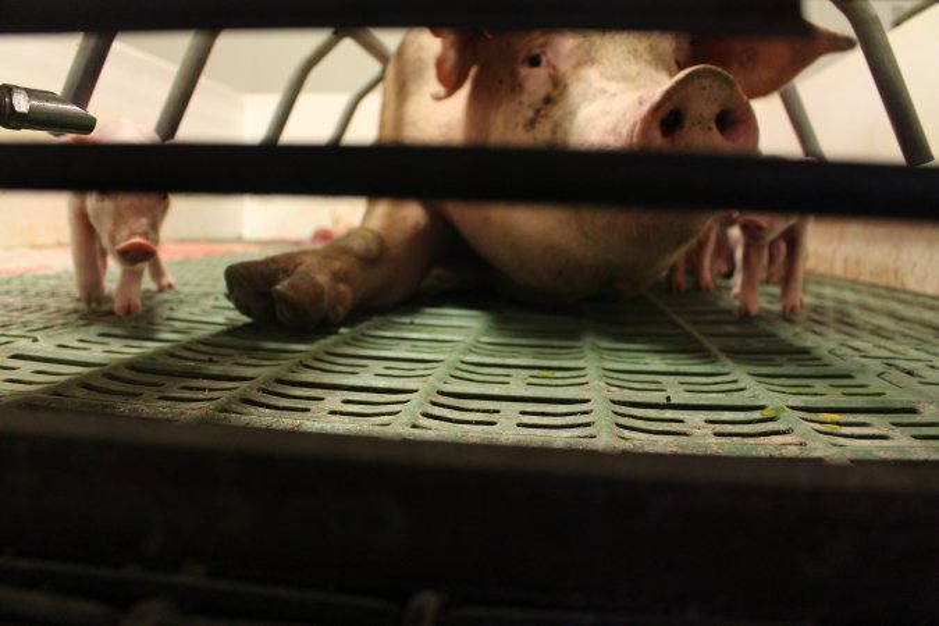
the piglet seen at 117,230 depth value (meters): 1.16
depth reading for the point at 550,177 (meters): 0.67
the point at 220,472 distance from the piglet seen at 117,230 (meters): 0.57
